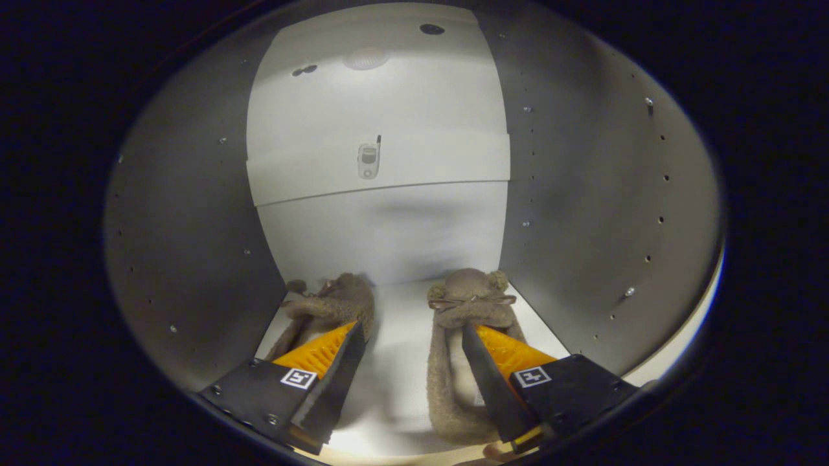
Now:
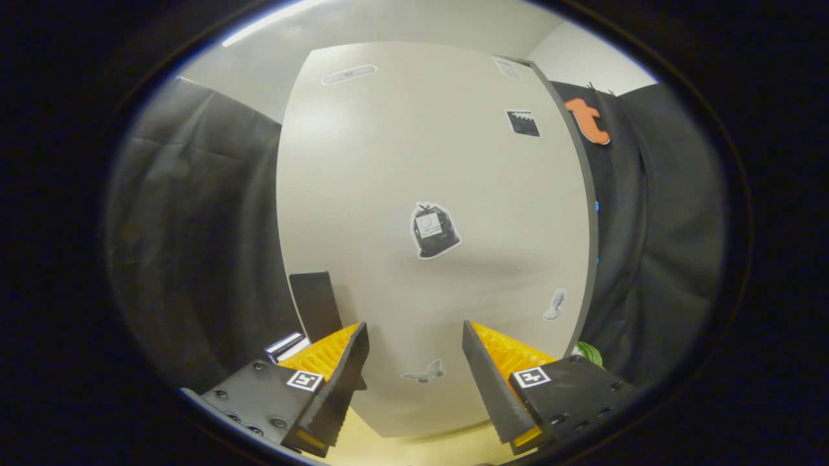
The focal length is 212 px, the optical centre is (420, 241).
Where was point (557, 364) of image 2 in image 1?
on the gripper
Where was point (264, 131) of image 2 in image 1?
out of view
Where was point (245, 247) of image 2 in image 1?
out of view
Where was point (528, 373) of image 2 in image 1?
on the gripper
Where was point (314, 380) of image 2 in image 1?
on the gripper
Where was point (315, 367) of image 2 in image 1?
on the gripper
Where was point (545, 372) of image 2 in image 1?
on the gripper
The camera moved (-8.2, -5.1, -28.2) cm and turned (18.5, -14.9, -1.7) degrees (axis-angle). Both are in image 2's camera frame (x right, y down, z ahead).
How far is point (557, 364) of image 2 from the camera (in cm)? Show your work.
Same point in image 1: it moves with the camera, so can't triangulate
Estimated depth ≈ 6.6 cm
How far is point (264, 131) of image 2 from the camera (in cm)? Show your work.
Same point in image 1: out of view, so can't triangulate
Estimated depth ≈ 64.0 cm
